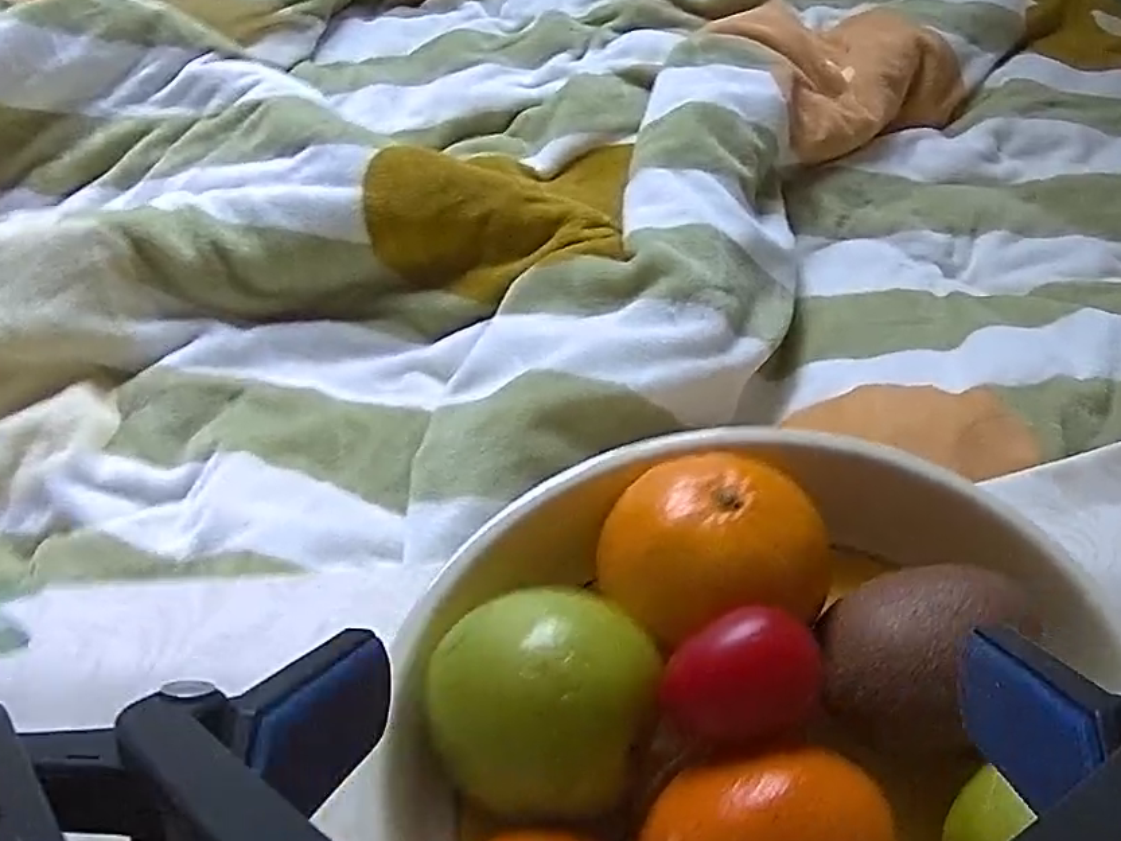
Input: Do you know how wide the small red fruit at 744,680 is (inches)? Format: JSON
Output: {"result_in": 1.4}
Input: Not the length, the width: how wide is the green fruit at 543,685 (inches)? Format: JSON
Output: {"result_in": 1.9}
